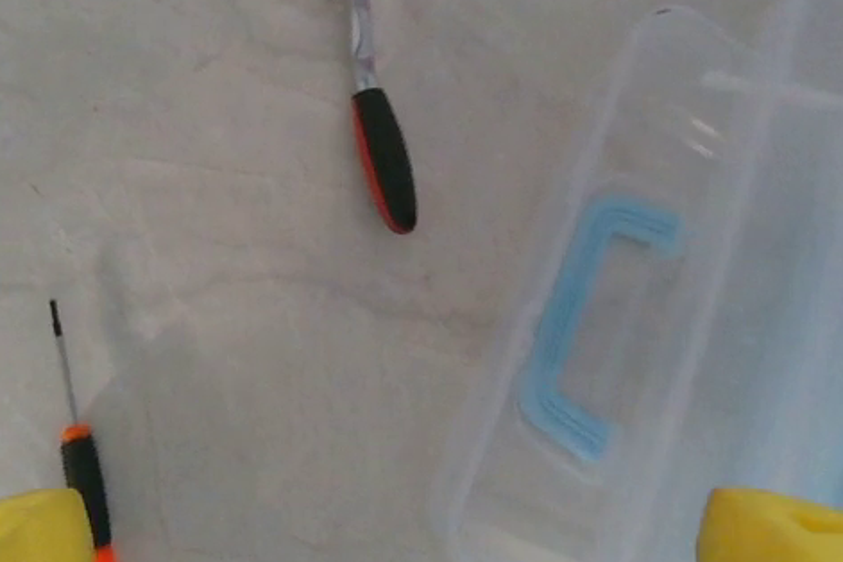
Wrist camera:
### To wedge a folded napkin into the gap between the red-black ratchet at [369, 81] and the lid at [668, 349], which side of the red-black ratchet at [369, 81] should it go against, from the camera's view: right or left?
Right.

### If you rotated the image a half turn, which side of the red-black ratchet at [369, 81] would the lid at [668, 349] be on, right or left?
Left.

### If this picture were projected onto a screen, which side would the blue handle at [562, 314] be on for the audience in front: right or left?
Right.

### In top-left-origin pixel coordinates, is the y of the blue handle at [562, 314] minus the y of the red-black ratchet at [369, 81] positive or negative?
Positive.

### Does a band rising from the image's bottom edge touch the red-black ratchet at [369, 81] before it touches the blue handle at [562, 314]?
No.

